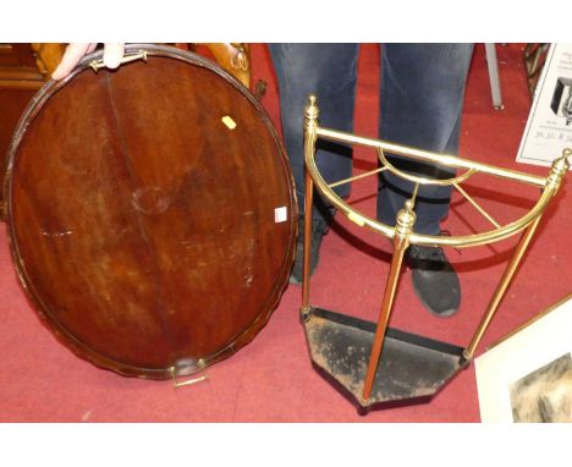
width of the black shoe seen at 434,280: 0.11 meters
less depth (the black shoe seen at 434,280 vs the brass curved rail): The brass curved rail
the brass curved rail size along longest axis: 0.45 meters
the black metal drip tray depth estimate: 2.04 meters
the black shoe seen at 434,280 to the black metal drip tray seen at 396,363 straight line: 0.29 meters
